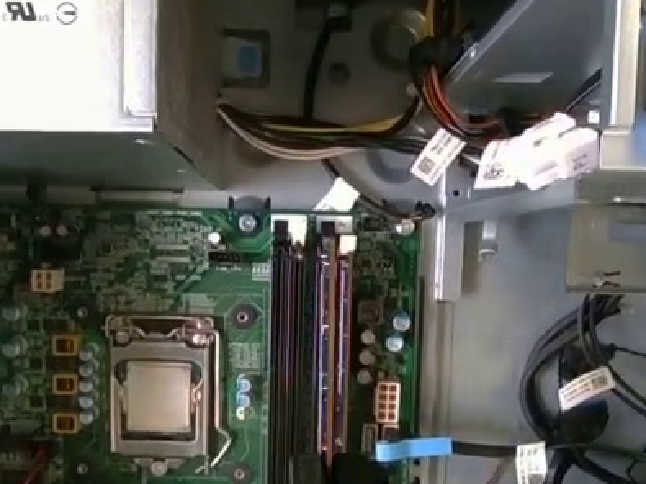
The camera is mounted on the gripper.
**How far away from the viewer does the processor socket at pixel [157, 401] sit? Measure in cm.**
29.0 centimeters

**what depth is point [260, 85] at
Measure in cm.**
30.8 centimeters

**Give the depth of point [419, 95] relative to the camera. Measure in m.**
0.283 meters

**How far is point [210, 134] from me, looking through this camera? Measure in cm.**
25.8 centimeters

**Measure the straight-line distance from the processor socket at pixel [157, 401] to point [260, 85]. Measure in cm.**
15.5 centimeters

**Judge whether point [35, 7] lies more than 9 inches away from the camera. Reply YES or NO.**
NO

